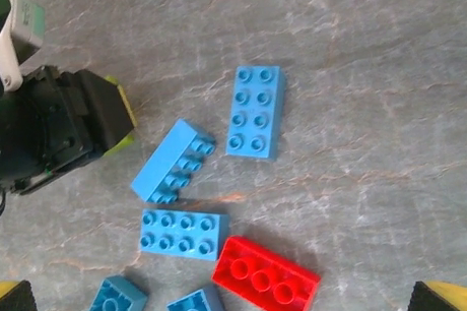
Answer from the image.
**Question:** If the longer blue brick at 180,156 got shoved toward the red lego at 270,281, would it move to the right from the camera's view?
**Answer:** yes

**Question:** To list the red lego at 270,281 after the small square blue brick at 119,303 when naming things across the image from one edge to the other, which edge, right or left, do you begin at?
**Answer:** left

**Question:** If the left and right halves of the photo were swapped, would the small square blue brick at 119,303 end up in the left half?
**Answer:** no

